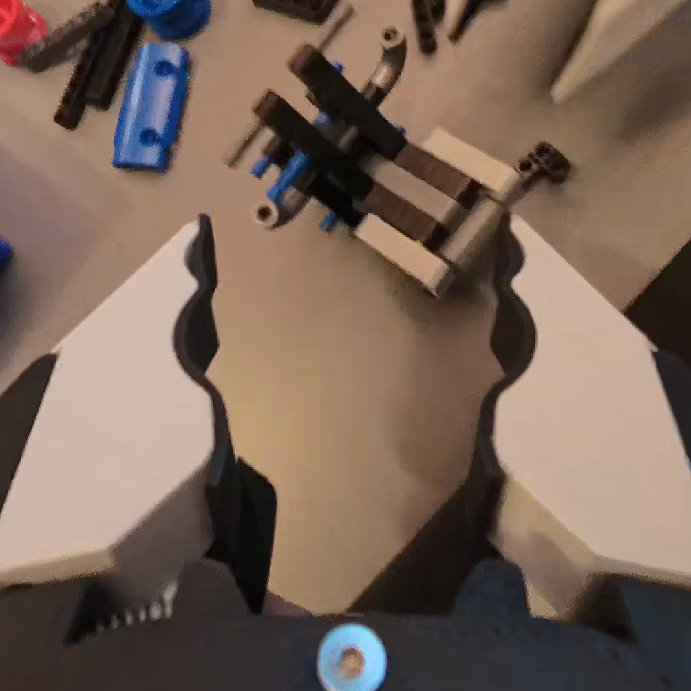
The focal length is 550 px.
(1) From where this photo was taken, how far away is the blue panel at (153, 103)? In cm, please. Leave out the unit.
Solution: 22.9
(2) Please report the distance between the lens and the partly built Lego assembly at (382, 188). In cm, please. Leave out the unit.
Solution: 16.2
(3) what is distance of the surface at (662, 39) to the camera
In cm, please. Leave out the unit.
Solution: 18.9
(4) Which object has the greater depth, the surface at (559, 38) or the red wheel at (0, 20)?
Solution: red wheel at (0, 20)
